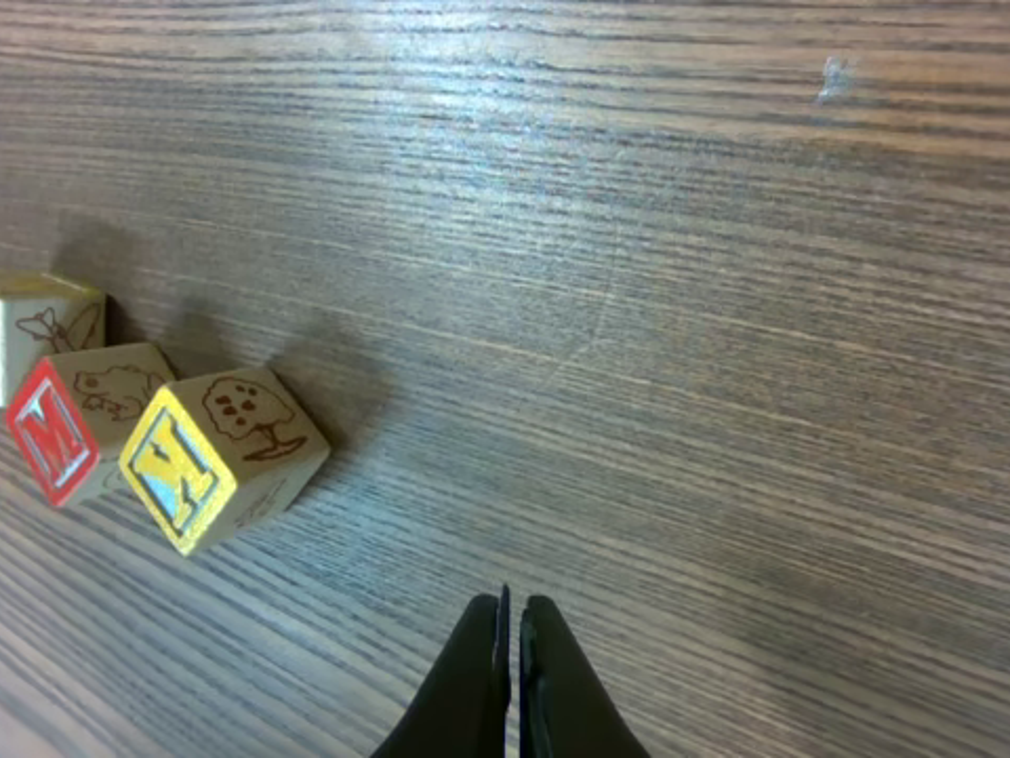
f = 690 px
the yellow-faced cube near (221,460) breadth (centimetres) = 4.1
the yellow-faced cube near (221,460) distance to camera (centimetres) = 14.4
